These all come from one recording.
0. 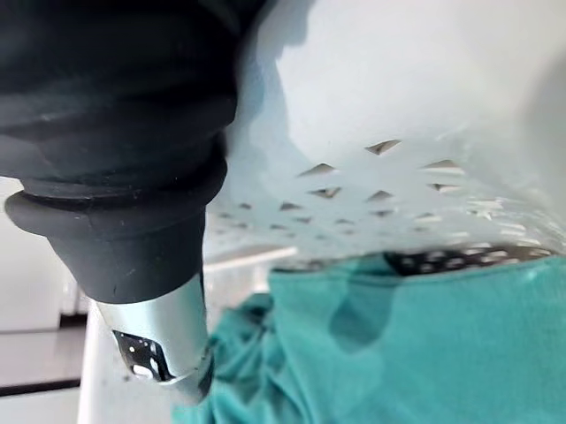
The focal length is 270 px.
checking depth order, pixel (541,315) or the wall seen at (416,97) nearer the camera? the wall seen at (416,97)
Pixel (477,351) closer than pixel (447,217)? no
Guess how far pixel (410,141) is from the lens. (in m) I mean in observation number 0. 0.062 metres
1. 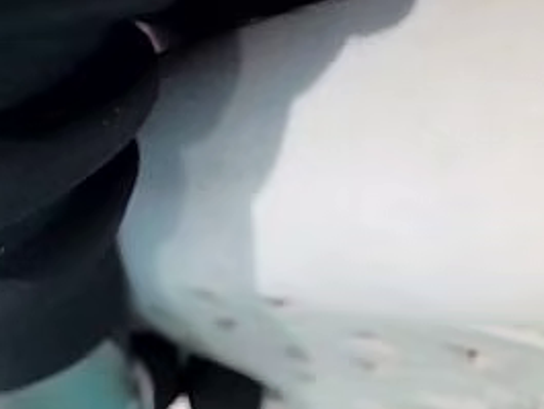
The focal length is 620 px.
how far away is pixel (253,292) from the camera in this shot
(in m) 0.085 metres
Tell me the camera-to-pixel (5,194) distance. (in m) 0.063 metres
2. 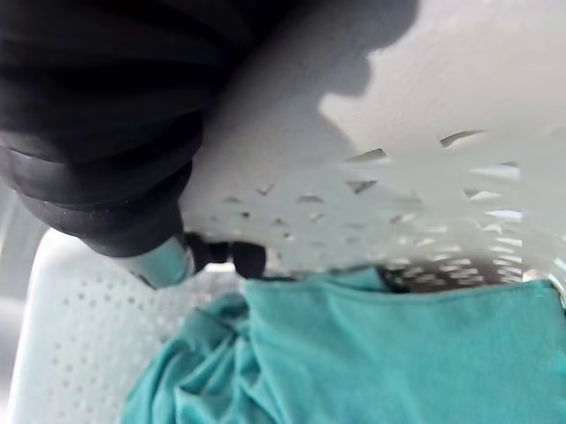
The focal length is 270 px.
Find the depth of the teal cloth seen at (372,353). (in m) 0.140 metres
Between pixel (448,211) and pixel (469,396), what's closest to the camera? pixel (448,211)
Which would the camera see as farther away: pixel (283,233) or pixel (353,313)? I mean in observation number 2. pixel (353,313)
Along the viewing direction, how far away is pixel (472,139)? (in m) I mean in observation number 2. 0.062 metres
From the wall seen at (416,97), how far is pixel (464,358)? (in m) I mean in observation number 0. 0.126 metres
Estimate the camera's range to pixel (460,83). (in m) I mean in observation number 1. 0.070 metres
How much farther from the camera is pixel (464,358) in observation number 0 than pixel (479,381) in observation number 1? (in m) 0.031 metres
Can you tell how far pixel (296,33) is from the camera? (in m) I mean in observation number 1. 0.079 metres
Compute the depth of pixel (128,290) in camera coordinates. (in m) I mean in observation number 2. 0.173 metres
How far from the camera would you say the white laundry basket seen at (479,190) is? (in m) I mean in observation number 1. 0.070 metres
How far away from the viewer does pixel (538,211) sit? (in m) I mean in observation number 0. 0.081 metres
